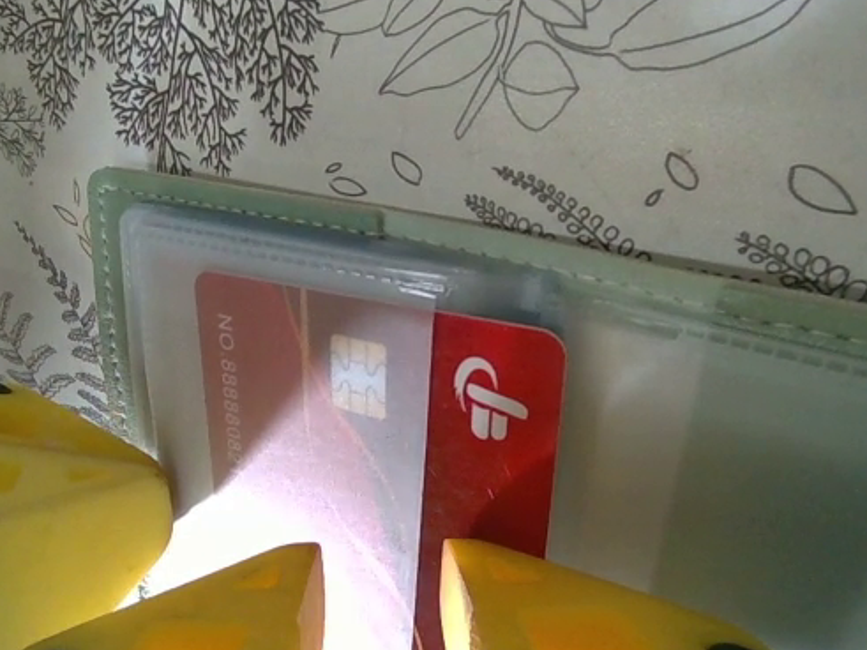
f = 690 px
If the gripper were to line up with the card holder at <746, 476>, would it shift left or right?
right
aligned with the red card at <498, 373> within 2 cm? True or false?
false
